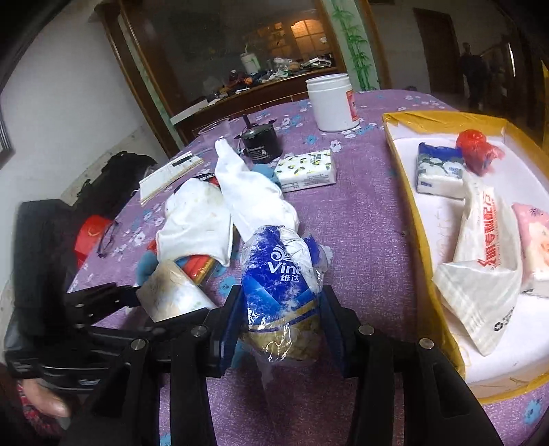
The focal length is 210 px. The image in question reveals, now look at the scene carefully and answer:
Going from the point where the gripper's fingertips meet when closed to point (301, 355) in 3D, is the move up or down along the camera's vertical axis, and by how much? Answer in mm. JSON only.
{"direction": "down", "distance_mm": 24}

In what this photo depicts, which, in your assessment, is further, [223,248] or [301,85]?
[301,85]

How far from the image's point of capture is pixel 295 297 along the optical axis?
0.10m

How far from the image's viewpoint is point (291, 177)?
23.1cm

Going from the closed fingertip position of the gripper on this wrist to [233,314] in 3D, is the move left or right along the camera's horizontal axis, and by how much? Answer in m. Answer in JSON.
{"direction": "left", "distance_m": 0.022}

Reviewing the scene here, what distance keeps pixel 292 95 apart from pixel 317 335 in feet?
4.13

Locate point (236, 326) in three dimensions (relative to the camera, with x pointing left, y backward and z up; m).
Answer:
(0.020, -0.091, -0.042)

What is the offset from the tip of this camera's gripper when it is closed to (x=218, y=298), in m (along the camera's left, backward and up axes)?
(0.054, -0.043, -0.017)

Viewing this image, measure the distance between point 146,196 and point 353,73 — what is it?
4.252ft

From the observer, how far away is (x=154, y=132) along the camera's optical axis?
137.1cm

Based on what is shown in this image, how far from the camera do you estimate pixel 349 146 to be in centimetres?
27.6

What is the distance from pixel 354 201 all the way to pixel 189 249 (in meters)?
0.17

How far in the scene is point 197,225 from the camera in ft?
0.69

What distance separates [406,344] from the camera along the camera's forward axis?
6.7 centimetres

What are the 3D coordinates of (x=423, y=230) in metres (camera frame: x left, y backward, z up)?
(-0.082, -0.101, 0.003)

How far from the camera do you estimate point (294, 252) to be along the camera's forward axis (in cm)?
11.9

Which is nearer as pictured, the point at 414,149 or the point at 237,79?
the point at 414,149

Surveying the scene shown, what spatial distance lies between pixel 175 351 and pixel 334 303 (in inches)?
2.86

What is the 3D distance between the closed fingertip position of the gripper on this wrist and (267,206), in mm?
75

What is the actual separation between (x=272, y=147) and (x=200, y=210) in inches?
6.85

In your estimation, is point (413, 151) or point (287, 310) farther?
point (413, 151)

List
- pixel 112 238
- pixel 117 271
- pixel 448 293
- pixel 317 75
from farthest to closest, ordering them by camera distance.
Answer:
pixel 317 75 > pixel 112 238 > pixel 117 271 > pixel 448 293

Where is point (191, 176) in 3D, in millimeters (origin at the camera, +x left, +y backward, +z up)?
(196, -424, 133)

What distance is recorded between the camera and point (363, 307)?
125 millimetres

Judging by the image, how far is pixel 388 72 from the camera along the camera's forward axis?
808 mm

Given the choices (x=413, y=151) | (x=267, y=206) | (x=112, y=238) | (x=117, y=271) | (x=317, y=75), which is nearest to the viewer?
(x=267, y=206)

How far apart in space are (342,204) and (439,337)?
0.16 meters
